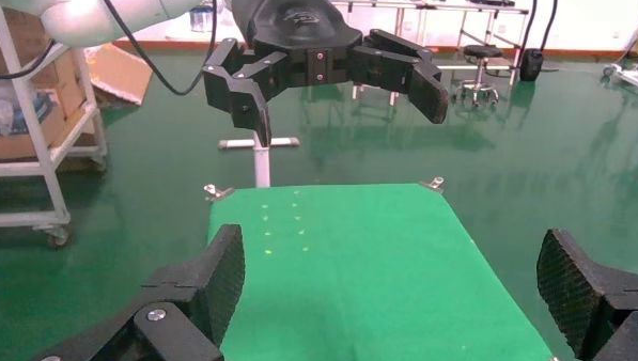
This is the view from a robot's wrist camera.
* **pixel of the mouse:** Mouse not visible.
* **distance camera to the surface at [235, 329] (centimetres):** 83
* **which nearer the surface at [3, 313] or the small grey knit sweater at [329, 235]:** No small grey knit sweater in view.
